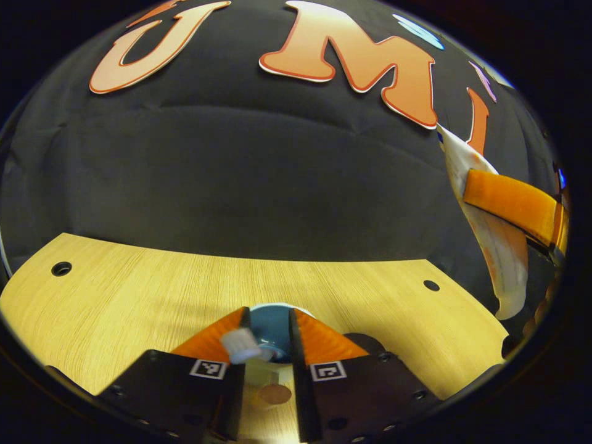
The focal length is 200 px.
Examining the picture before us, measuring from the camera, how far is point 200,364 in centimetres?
5.9

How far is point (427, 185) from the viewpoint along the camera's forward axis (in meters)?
0.425

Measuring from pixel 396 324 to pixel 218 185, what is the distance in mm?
470

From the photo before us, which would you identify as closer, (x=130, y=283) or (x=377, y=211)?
(x=130, y=283)

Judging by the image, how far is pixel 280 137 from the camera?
310 millimetres

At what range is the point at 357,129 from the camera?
32.3 centimetres

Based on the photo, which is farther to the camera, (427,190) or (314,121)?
(427,190)

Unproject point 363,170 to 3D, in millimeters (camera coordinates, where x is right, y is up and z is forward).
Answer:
(139, 117, 372)

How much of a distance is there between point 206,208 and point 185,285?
6.95 inches

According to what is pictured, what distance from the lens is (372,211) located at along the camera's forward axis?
433 millimetres

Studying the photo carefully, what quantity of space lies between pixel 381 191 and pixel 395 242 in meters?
0.201

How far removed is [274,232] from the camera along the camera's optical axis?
16.31 inches

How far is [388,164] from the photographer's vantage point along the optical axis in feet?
1.228

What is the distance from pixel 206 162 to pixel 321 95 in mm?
245

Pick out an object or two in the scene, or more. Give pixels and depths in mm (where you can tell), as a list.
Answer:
- toothbrush [242,346]: 84 mm
- blue cup [271,327]

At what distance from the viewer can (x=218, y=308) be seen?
28.5 centimetres

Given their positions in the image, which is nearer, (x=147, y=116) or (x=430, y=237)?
(x=147, y=116)

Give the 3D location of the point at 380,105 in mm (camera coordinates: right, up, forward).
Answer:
(177, 259, 299)
